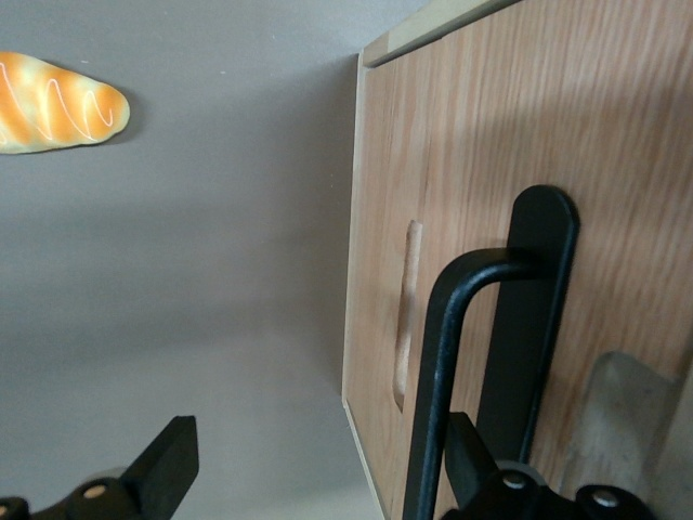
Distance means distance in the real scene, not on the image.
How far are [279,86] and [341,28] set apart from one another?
6.7 centimetres

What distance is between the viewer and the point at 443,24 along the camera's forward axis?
0.623 ft

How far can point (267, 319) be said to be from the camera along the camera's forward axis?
40.0 cm

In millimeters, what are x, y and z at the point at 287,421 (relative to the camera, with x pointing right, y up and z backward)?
(-66, -164, -442)

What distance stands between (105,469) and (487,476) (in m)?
0.436

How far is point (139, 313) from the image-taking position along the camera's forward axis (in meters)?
0.371

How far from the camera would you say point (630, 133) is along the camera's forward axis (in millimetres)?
100

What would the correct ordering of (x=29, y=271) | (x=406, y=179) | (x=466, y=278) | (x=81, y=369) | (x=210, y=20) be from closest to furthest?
(x=466, y=278), (x=406, y=179), (x=210, y=20), (x=29, y=271), (x=81, y=369)

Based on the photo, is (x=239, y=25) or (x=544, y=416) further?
(x=239, y=25)

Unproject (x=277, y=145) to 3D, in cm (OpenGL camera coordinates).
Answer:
(-6.1, 10.1, -35.3)

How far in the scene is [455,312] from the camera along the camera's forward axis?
130 millimetres

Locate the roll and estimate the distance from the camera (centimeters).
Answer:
(54, 102), 28.1 centimeters

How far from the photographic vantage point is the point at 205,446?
1.409 ft

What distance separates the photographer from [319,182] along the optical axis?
0.370 metres

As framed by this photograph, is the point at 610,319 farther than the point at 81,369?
No

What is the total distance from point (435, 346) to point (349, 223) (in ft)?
0.860

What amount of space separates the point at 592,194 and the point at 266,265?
306 millimetres

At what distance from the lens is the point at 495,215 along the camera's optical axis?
0.160 meters
